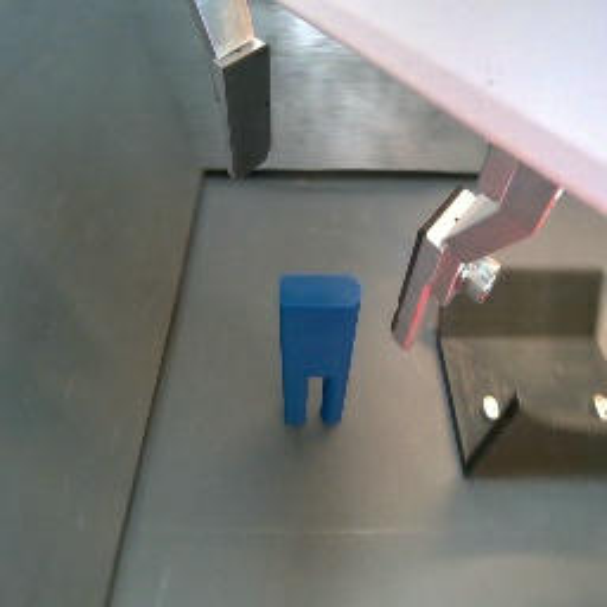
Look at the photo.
- Kindly provide the distance between point (x=556, y=439) and point (x=352, y=39).
1: 1587 millimeters 2: 196 millimeters 3: 393 millimeters 4: 790 millimeters
- 2
- Let me know the depth of point (x=416, y=103).
1: 1414 millimeters 2: 712 millimeters 3: 359 millimeters 4: 181 millimeters
- 3
- How far away does point (x=556, y=439) sit from the point where this was shot?
1: 415 millimeters 2: 198 millimeters
- 2
